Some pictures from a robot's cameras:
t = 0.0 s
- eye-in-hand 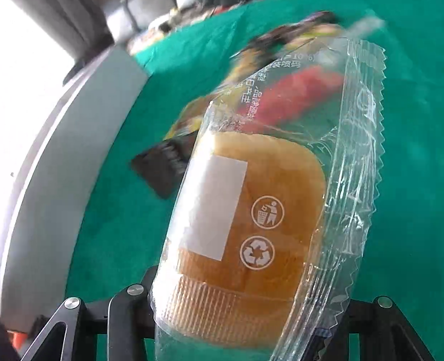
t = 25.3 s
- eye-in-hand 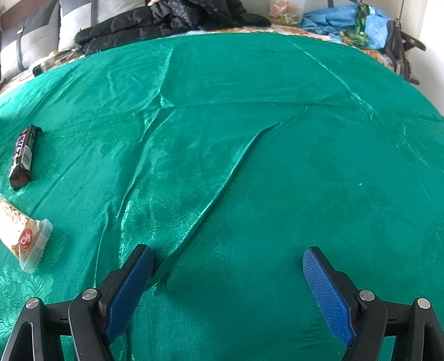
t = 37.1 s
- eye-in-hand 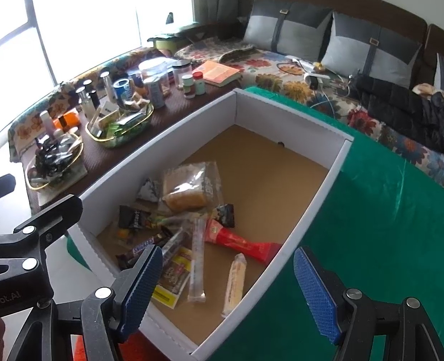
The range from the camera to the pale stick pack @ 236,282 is 29 centimetres.
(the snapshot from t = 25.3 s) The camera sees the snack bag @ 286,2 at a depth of 84 centimetres.
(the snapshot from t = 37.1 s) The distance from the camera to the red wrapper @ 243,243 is 33 centimetres.
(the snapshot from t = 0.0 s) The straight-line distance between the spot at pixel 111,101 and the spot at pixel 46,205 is 20 centimetres.
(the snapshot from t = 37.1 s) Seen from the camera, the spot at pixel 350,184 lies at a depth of 44 centimetres.
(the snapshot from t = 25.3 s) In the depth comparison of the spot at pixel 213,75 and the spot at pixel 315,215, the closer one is the spot at pixel 315,215.
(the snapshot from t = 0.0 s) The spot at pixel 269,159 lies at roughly 7 centimetres from the camera.
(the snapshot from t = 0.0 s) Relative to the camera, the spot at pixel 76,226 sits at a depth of 27 centimetres.
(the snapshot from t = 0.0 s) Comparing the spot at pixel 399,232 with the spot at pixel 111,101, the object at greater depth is the spot at pixel 111,101.
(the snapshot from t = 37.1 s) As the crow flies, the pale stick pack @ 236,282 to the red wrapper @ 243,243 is 6 centimetres.
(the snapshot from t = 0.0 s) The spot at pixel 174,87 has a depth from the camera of 32 centimetres.
